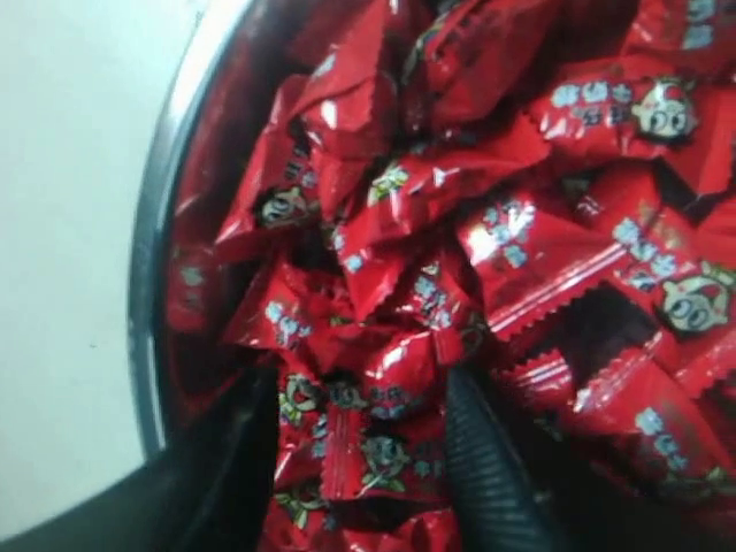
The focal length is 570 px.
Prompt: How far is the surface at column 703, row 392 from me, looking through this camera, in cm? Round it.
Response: ~11 centimetres

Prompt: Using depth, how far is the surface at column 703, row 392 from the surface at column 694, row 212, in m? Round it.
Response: ~0.03 metres

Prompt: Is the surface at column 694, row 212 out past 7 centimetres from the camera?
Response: yes

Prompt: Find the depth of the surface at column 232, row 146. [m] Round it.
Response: ~0.13 metres

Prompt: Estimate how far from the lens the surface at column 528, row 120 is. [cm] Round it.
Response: ~11 centimetres

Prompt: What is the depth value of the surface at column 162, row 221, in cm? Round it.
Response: ~13 centimetres

